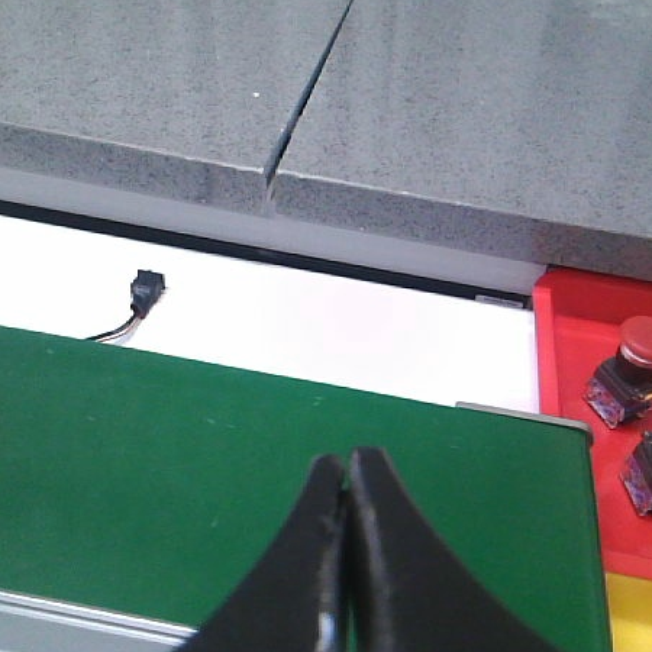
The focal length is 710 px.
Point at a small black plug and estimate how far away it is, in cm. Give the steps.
Position in the image: (148, 286)
Opposite edges: (134, 310), (155, 273)
Size in the image = √((155 − 134)² + (310 − 273)²) = 43 px
Real size ≈ 3.4 cm
Distance from the camera = focal length × real size ÷ size in the image = 710 × 3.4 ÷ 43 = 56.1 cm
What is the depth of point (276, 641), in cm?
6.5
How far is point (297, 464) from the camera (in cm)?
37.2
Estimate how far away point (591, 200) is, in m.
0.53
